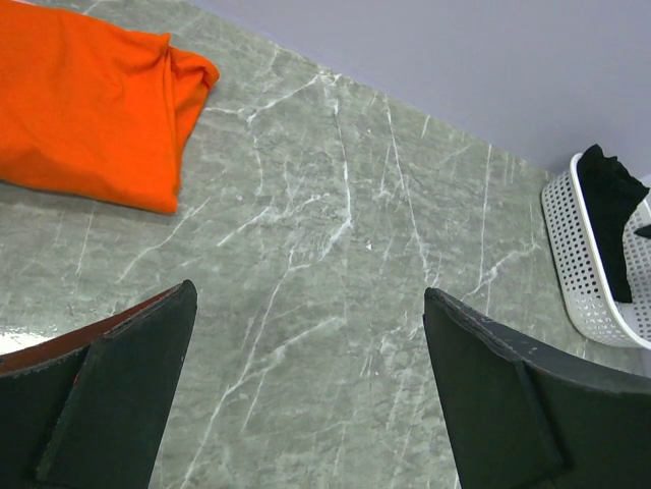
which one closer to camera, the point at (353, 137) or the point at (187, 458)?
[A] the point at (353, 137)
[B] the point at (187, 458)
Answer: [B]
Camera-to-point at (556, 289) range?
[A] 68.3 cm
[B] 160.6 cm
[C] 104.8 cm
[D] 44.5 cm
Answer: [A]
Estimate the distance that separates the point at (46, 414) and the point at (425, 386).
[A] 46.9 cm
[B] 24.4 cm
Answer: [A]
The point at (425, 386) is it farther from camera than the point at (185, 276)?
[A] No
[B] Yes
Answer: [B]
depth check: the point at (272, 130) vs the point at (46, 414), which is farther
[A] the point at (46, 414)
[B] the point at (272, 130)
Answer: [B]
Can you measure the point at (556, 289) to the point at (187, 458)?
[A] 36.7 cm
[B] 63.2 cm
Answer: [B]
